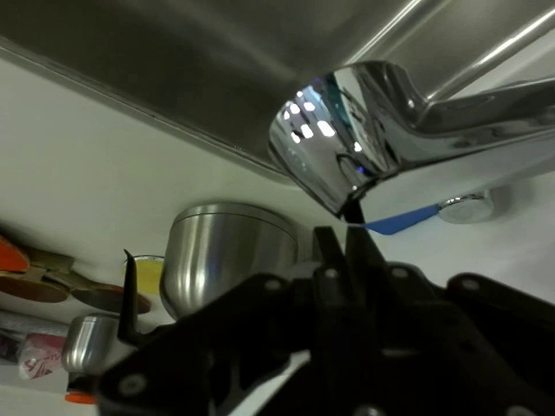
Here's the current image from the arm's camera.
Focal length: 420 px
**Question:** Need the farther of the round metal fitting at (466, 208) and the steel jug at (228, 254) from the camera.
**Answer:** the steel jug

**Question:** Using depth, how far is the steel jug at (228, 254) from the point at (376, 111)? A rough figure will do.
**Answer:** 347 mm

**Question:** From this vantage point, how far off is the point at (148, 60)? A rough figure will do.
**Answer:** 401 mm

**Question:** How far from the camera would you say the point at (380, 183) is? A rough figure will do.
**Answer:** 136 mm

**Question:** The point at (246, 64) or the point at (554, 29), which one's closer?
**Answer:** the point at (554, 29)

